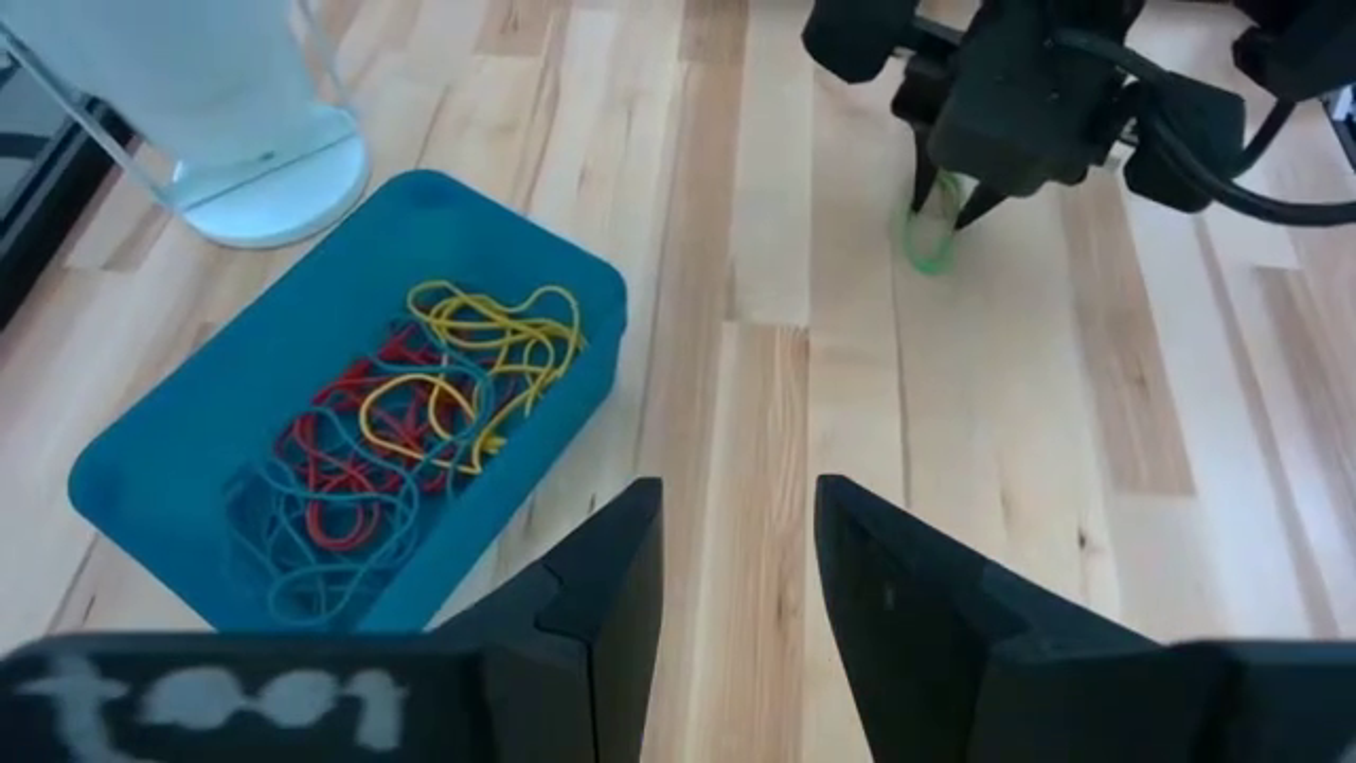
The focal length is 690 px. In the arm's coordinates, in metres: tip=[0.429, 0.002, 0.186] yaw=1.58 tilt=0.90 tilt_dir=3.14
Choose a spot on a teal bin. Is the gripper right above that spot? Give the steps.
Teal bin: pixel (157, 473)
Where the gripper would land: (699, 690)
Gap right in the image ≈ -0.211 m
Gap up in the image ≈ 0.068 m
Image right, in the arm's axes = (cos(yaw), sin(yaw)) = (cos(1.58), sin(1.58)) = (-0.009, 1.000)
Image up, in the arm's axes = (-sin(yaw), cos(yaw)) = (-1.000, -0.009)
Move = gap right × image right + gap up × image up = -0.211 × (-0.009, 1.000) + 0.068 × (-1.000, -0.009) = (-0.066, -0.212) m
Goal = tip + move = (0.429, 0.002) + (-0.066, -0.212) = (0.363, -0.210) m
Distance to move = √((-0.066)² + (-0.212)²) = 0.222 m
Lined up (within 0.02 m)? 0.222 ≥ 0.02, so no
